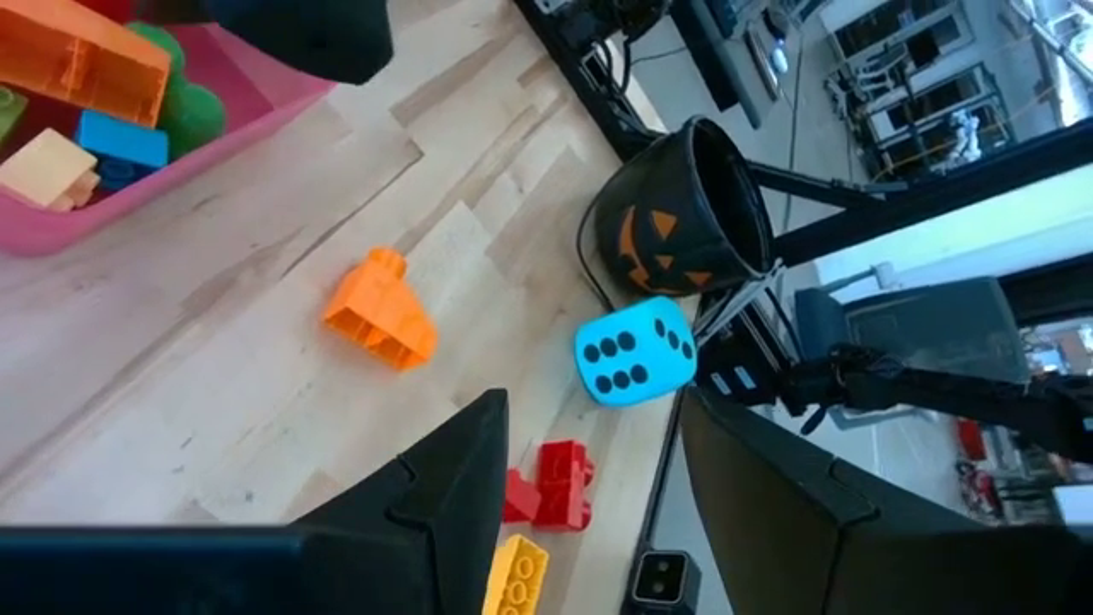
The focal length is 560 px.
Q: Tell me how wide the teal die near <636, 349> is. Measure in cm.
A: About 8 cm across.
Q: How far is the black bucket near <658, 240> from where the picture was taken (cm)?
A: Roughly 52 cm from the viewpoint.
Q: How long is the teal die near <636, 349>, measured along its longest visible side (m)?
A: Looks like 0.11 m.
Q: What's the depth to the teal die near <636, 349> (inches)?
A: Somewhere near 18 in.
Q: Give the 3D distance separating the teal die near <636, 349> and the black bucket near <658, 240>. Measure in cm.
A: Roughly 12 cm in a straight line.
